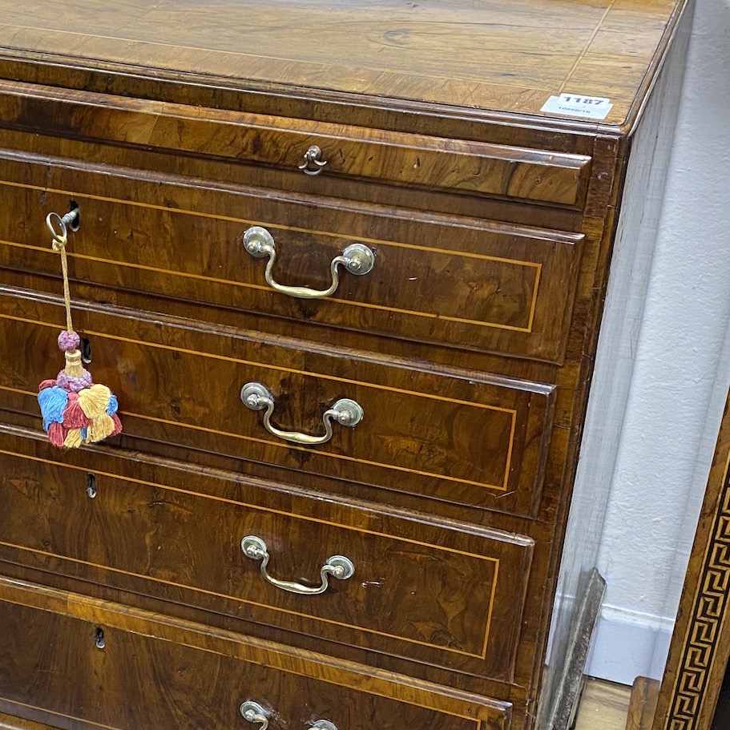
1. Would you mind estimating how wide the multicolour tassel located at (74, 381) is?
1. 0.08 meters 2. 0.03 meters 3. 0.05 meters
3. 0.05 meters
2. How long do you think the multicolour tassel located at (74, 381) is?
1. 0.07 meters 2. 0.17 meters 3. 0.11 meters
2. 0.17 meters
